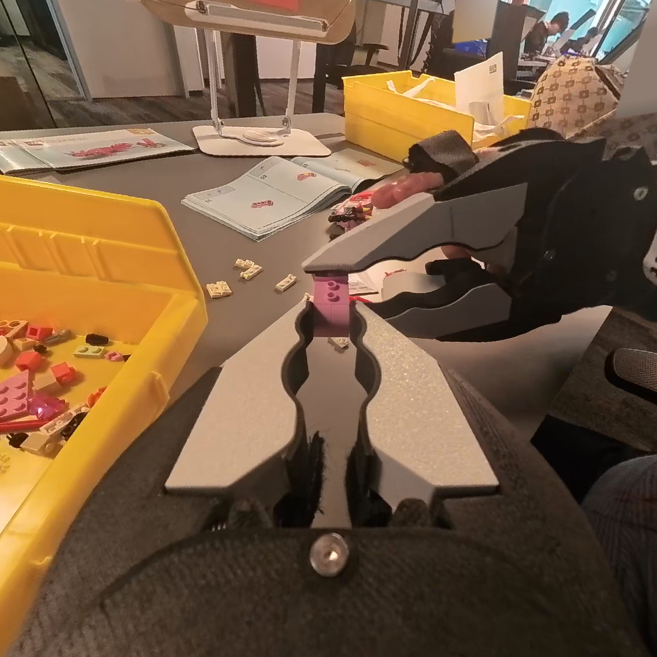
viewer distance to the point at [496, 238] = 14.6cm
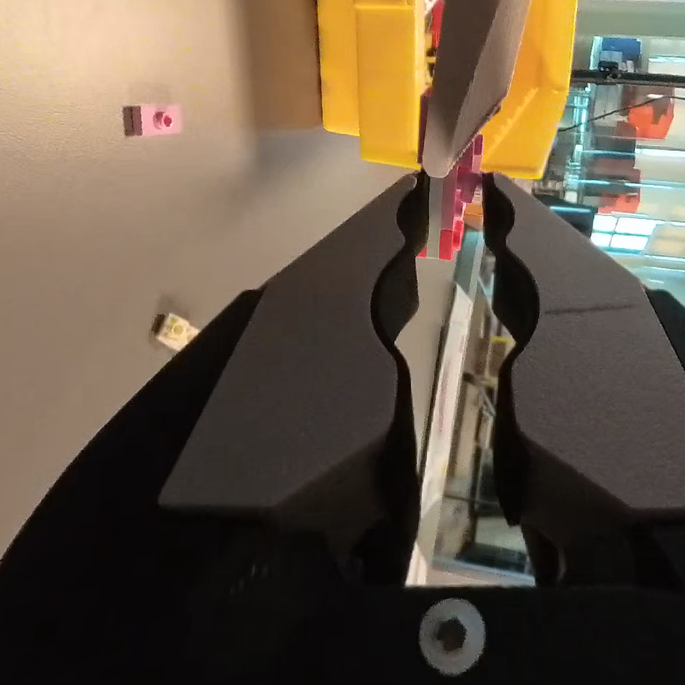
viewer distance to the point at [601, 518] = 6.5cm
